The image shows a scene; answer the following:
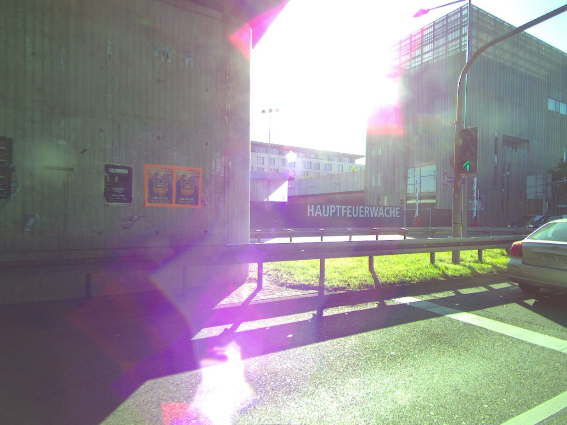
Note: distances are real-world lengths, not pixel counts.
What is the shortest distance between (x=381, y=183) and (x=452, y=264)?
49.7m

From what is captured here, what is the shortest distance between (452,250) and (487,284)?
2.03m

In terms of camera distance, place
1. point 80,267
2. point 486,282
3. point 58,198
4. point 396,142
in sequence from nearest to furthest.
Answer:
1. point 80,267
2. point 58,198
3. point 486,282
4. point 396,142

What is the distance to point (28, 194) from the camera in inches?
187

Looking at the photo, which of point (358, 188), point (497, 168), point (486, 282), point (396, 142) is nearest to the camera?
point (486, 282)

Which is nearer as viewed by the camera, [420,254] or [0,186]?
[0,186]

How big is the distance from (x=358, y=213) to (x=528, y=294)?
29191 mm

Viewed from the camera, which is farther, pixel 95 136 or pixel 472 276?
pixel 472 276

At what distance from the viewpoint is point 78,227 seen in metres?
5.07

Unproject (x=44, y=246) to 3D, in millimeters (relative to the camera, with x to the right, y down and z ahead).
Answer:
(-3375, 466, 4861)

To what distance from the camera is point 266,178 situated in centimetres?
3018

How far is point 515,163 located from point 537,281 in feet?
179

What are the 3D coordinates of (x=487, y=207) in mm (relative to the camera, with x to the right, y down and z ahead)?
(27341, -637, 47308)

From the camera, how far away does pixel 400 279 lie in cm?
668

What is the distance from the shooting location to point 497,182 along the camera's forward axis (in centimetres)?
4843

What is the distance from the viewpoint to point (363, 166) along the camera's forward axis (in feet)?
195

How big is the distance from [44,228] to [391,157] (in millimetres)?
53921

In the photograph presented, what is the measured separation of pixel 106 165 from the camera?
17.2ft

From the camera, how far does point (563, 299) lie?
239 inches

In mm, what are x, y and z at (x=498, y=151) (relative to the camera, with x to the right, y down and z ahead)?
(29433, -8041, 48463)

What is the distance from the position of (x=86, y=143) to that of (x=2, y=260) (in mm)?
1959

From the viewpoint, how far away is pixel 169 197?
578 centimetres

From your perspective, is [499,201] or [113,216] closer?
[113,216]
